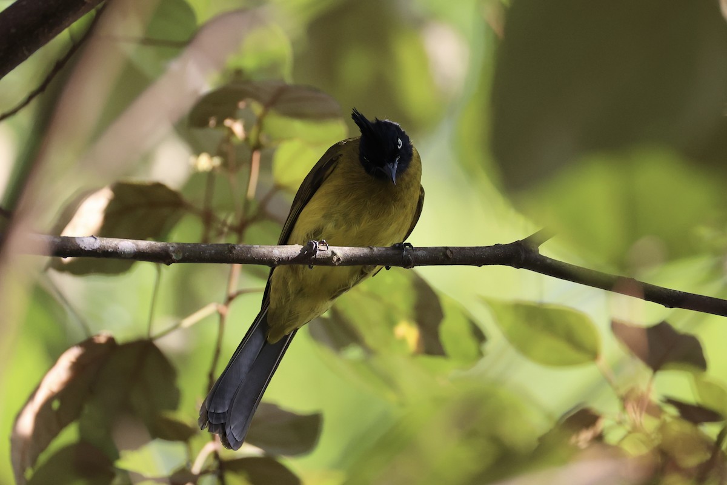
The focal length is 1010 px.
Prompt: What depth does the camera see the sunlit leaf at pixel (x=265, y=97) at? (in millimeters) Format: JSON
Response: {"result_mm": 434}

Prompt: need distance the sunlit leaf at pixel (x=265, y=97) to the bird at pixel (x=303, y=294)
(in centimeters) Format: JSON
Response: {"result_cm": 11.8}

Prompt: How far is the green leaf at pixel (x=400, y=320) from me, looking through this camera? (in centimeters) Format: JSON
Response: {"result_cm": 44.0}

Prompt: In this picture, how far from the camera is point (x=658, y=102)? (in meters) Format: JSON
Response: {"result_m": 0.355}

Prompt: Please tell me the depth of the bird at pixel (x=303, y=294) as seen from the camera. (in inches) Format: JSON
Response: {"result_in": 20.1}

